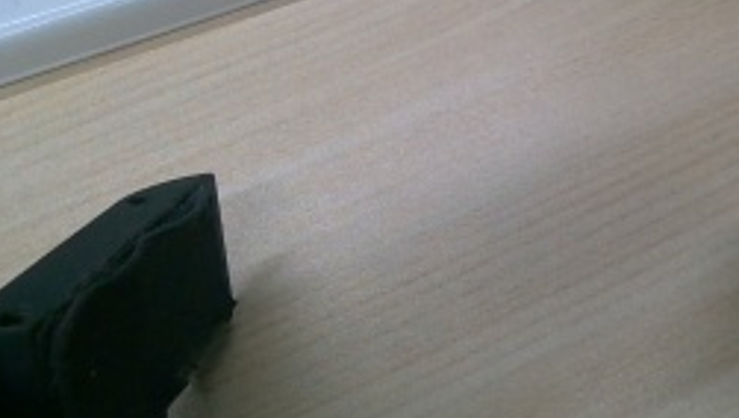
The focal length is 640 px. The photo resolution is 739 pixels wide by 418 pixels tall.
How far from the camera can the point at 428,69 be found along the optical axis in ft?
0.385

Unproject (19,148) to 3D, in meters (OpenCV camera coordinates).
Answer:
(-0.061, -0.011, 0.123)

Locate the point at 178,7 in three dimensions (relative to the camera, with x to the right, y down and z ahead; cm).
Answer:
(-3.5, -3.8, 12.5)

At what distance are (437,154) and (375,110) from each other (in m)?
0.014

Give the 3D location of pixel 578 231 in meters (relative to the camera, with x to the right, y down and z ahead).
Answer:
(0.034, 0.004, 0.101)

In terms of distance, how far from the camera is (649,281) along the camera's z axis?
0.096 m

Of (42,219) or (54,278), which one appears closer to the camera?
(54,278)

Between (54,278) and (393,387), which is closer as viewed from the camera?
(54,278)

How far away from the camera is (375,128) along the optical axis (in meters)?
0.114

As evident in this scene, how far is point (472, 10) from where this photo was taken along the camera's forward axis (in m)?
0.121

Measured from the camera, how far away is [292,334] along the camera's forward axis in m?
0.102

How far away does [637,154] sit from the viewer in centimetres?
10.5

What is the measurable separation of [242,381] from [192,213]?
0.031 metres

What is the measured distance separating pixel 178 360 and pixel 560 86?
7.6 cm

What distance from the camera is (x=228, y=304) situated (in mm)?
102

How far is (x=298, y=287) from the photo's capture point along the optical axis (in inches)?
4.13

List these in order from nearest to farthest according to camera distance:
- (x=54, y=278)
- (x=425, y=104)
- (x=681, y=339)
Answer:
1. (x=54, y=278)
2. (x=681, y=339)
3. (x=425, y=104)

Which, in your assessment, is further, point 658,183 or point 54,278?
point 658,183

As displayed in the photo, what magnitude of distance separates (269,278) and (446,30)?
56 millimetres

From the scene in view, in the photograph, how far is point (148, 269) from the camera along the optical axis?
75mm

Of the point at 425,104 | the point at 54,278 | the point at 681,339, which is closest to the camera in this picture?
the point at 54,278
